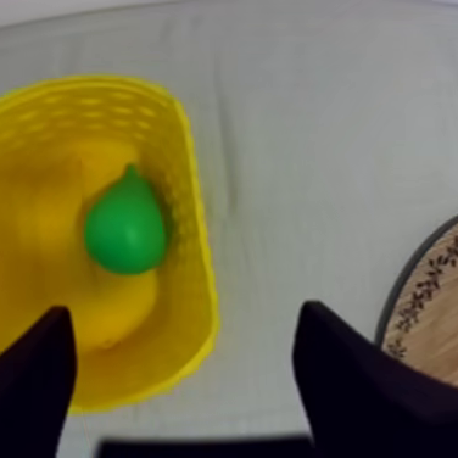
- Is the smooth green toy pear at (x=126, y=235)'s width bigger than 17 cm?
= No.
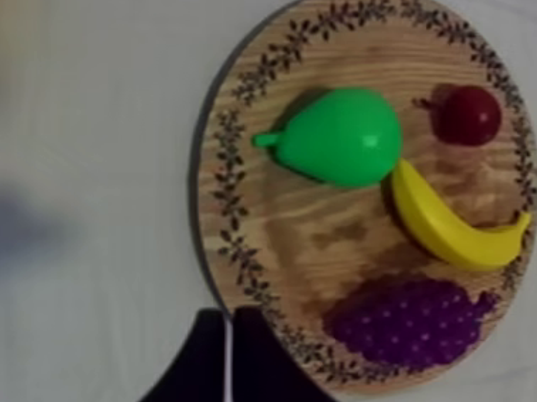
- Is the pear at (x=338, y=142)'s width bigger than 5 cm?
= Yes.
